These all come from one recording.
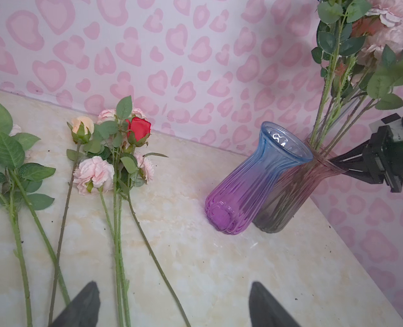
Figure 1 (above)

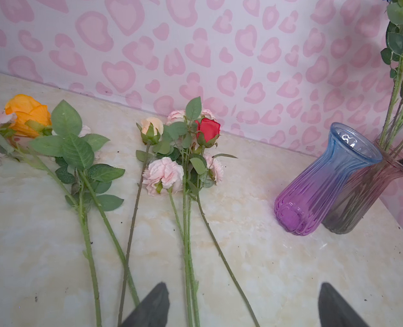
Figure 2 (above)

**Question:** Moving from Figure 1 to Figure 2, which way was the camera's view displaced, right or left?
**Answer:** Left

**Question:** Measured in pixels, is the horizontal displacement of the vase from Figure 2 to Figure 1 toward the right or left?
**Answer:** Left

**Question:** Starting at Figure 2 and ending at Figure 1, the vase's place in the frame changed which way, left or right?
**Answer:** Left

